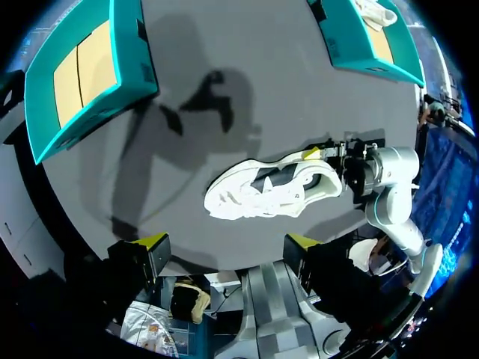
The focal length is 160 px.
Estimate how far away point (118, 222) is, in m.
0.398
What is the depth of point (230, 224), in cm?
42.4
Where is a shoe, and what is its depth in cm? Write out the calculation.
Position in the image: (255, 188)
Edge pixels: (268, 163), (276, 215)
Apparent size = sqrt((276 - 268)^2 + (215 - 163)^2) = 53 px
Physical size: about 10.9 cm
Distance from the camera = focal length * physical size / apparent size = 160 * 10.9 / 53 = 32.9 cm
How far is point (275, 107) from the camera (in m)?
0.297
